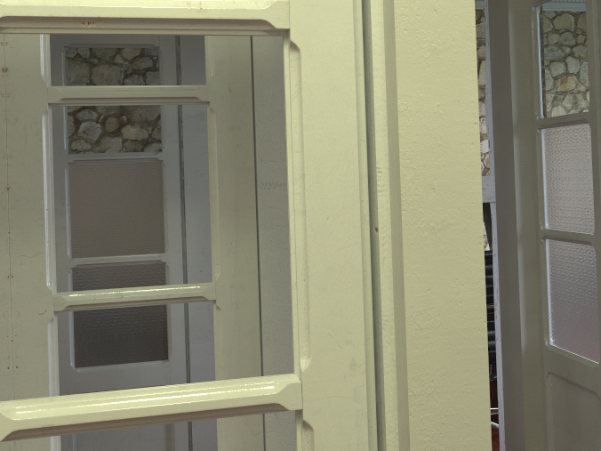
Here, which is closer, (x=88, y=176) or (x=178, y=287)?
(x=178, y=287)

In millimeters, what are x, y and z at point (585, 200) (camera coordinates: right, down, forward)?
(1015, -88, 2774)

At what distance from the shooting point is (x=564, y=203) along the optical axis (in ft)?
9.56

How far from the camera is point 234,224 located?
175 centimetres

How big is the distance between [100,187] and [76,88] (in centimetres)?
153

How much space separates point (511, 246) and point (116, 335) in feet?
5.31

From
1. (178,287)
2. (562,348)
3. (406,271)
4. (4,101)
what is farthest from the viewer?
(562,348)

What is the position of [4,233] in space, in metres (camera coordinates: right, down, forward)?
(-0.61, 0.01, 1.66)

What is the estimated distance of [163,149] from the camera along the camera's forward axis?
320cm

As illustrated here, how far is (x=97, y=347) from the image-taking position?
3.20 m

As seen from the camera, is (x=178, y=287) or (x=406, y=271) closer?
(x=406, y=271)

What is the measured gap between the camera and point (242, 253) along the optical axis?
176cm

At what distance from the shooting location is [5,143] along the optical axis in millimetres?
1648

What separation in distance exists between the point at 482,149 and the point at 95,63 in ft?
13.7

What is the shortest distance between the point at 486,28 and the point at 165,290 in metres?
2.32

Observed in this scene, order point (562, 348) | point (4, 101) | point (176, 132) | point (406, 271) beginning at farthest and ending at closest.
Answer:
point (176, 132), point (562, 348), point (4, 101), point (406, 271)

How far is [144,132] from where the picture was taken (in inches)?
126

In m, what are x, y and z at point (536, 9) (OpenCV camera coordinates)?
(0.93, -0.85, 3.01)

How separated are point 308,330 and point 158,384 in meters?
2.45

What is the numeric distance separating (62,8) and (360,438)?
1.93 ft

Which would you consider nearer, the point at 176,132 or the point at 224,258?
the point at 224,258

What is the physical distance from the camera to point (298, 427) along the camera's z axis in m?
0.94

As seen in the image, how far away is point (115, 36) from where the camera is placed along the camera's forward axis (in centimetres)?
313
